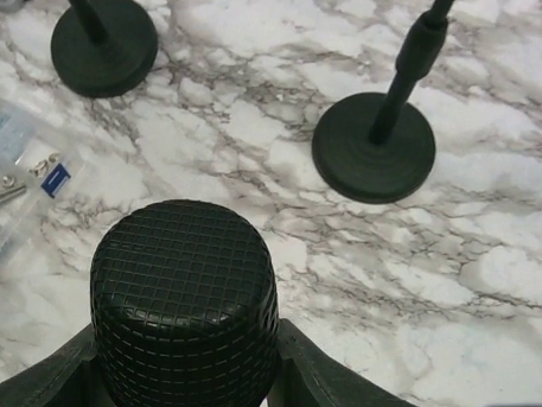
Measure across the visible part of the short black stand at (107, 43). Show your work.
Physical span ≈ 10.9 cm
Endpoints: (52, 35), (156, 50)
Apparent span = √((156 − 52)² + (50 − 35)²) = 105 px
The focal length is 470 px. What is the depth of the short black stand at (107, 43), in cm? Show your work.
Distance = focal length × physical span / apparent span = 470 × 10.9 / 105 = 48.8 cm
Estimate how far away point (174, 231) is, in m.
0.098
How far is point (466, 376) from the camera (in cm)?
36.8
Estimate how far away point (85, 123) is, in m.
0.457
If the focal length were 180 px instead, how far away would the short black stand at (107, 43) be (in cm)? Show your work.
Distance = focal length × physical span / apparent span = 180 × 10.9 / 105 = 18.7 cm
